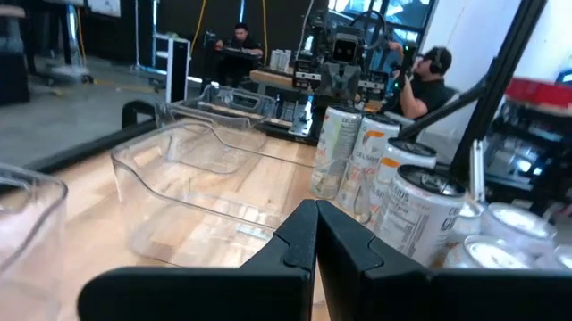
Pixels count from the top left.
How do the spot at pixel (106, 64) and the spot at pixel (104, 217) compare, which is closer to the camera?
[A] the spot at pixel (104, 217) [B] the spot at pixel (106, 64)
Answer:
A
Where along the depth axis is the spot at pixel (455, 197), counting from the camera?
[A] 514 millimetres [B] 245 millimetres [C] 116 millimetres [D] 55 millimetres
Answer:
B
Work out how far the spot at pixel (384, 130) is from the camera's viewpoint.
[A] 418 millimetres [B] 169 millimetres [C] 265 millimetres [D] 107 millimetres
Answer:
A
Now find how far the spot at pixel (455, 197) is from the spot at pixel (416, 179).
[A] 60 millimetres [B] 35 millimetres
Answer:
B
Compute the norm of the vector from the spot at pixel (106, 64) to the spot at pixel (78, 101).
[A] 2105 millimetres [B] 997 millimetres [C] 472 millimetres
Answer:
A
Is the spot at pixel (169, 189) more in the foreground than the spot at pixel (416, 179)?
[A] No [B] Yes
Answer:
A
